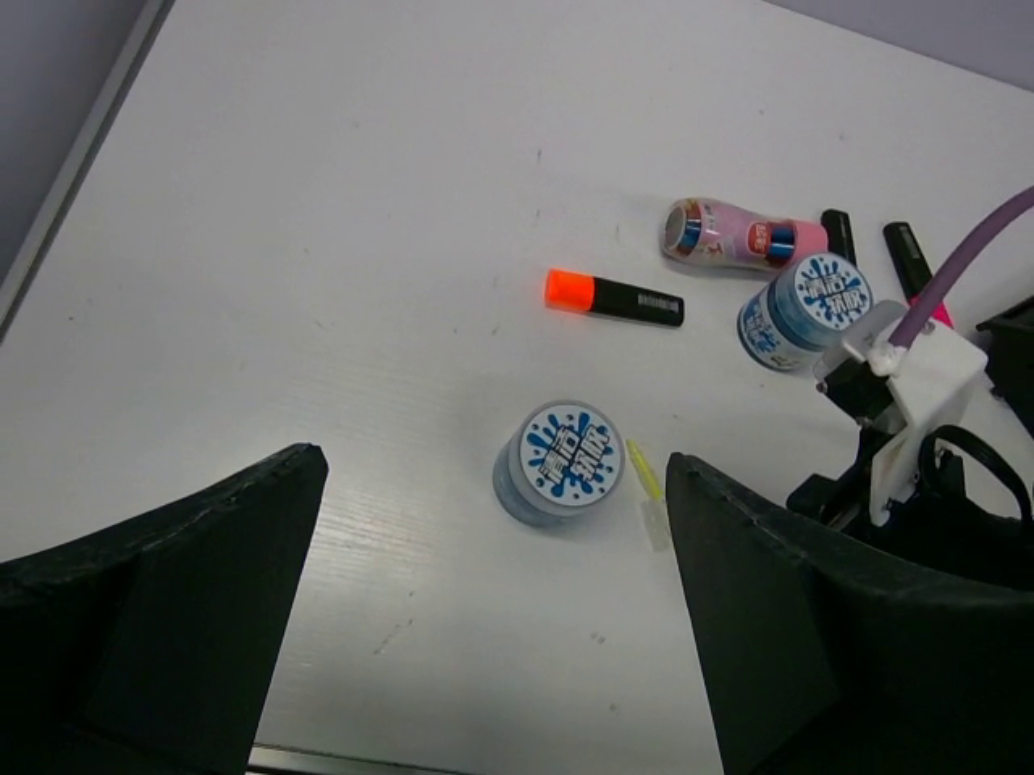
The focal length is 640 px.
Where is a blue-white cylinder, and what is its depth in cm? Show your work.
Pixel: (819, 294)
Opposite edges: (753, 357), (852, 264)
Span in the image = √((852 − 753)² + (357 − 264)²) = 136 px
Real span ≈ 9.2 cm
Distance = focal length × real span / span in the image = 640 × 9.2 / 136 = 43.3 cm
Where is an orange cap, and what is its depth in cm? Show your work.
Pixel: (569, 289)
Opposite edges: (547, 286), (593, 295)
Span in the image = √((593 − 547)² + (295 − 286)²) = 47 px
Real span ≈ 3.3 cm
Distance = focal length × real span / span in the image = 640 × 3.3 / 47 = 44.9 cm
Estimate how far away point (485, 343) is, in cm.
43.9
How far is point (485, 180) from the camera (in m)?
0.482
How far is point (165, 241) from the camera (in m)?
0.414
